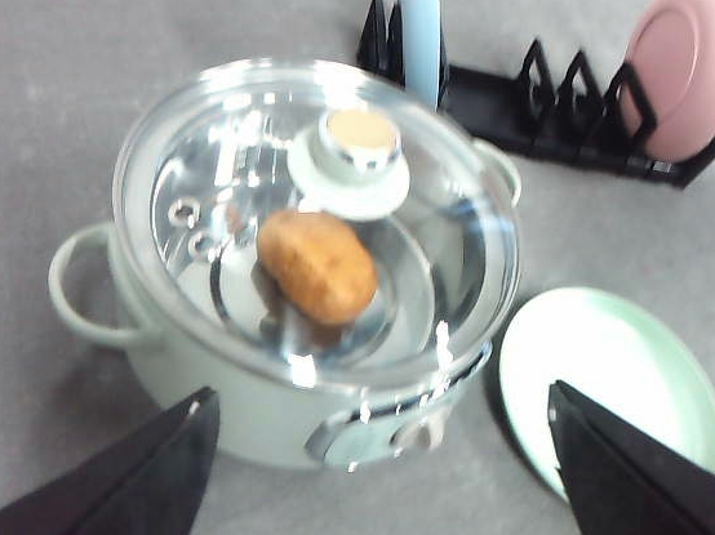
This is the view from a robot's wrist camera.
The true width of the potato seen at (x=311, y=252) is 6 cm.
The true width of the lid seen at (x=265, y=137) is 24 cm.
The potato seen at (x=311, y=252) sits 38 cm from the camera.
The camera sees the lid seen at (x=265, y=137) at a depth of 42 cm.
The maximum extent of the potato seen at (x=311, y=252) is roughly 9 cm.
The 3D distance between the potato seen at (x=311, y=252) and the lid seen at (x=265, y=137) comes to 10 cm.
